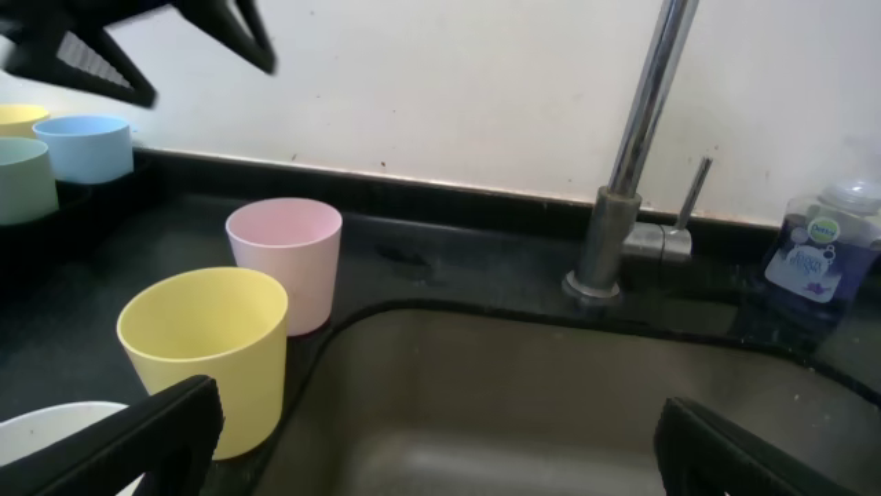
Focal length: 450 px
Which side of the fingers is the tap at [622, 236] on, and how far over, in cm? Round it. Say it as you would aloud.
Fifteen centimetres right.
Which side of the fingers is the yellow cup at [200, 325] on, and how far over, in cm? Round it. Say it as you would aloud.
Fourteen centimetres left.
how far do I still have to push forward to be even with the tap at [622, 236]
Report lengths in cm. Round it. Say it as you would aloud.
Twenty-eight centimetres.
